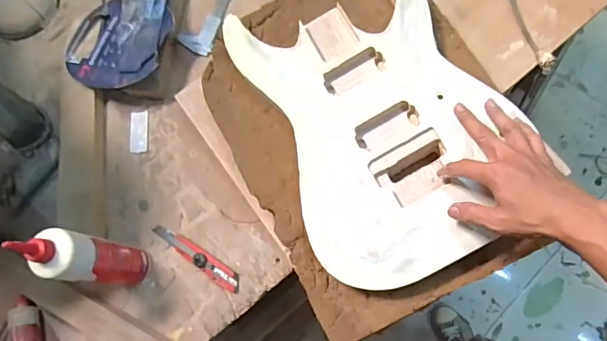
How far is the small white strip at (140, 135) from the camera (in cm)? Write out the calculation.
Opposite edges: (139, 111), (138, 154)
True size across the view ~ 7.6 cm
Size in pixels = sqrt((139 - 138)**2 + (154 - 111)**2) = 43 px
Focal length ~ 460 px
Distance from the camera = focal length * true size / size in pixels = 460 * 7.6 / 43 = 81.3 cm
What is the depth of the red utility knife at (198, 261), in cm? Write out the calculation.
Opposite edges: (159, 225), (239, 290)
True size across the view ~ 16.8 cm
Size in pixels = sqrt((239 - 159)**2 + (290 - 225)**2) = 103 px
Distance from the camera = focal length * true size / size in pixels = 460 * 16.8 / 103 = 75.0 cm
